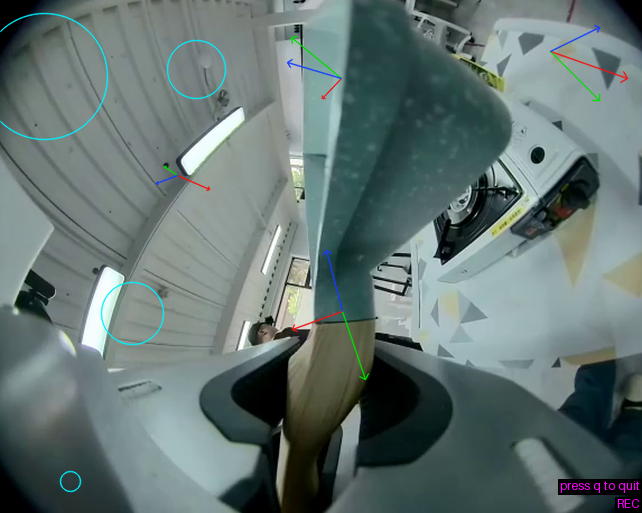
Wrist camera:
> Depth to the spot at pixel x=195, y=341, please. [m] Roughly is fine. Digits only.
2.1
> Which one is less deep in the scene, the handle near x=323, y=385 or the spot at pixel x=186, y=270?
handle near x=323, y=385
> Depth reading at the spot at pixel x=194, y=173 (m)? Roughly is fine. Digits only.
1.5
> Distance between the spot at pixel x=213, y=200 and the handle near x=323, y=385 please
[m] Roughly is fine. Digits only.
2.7
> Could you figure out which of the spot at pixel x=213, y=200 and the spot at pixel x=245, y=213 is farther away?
spot at pixel x=245, y=213
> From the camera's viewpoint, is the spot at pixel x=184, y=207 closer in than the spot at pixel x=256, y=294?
Yes
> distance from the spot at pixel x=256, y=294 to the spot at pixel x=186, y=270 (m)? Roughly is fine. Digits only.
2.5
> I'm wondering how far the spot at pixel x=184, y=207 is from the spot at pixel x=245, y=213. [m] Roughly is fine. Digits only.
1.4
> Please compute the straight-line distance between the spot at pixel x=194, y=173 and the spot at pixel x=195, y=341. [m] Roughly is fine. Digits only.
2.2
